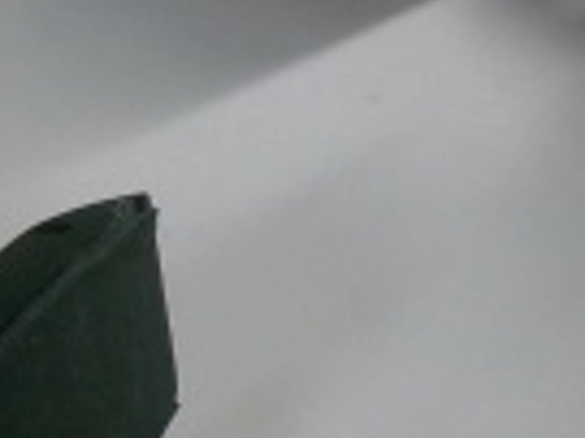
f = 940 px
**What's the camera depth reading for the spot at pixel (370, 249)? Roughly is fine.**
18 cm

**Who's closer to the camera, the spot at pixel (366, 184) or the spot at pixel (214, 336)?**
the spot at pixel (214, 336)

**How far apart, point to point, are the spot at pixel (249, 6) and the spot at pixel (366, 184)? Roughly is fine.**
4 cm

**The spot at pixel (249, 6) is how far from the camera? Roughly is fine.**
20 cm

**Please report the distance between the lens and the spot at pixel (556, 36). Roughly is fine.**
23 cm

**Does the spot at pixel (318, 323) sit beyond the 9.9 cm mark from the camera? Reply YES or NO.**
YES

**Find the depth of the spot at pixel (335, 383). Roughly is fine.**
17 cm

